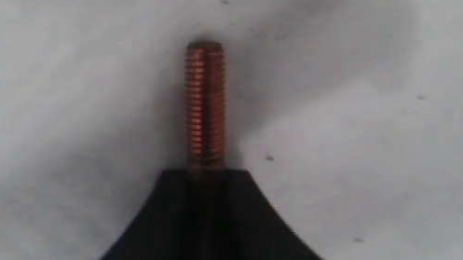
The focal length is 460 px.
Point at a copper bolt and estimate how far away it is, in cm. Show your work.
Pixel: (206, 106)
Edge pixels: (205, 41), (205, 169)
Span in the image = 169 - 41 = 128 px
Physical span ≈ 3.1 cm
Depth = focal length · physical span / span in the image = 460 · 3.1 / 128 = 11.1 cm
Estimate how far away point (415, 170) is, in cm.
14.4
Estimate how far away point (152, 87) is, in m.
0.118
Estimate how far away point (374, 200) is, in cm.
14.5
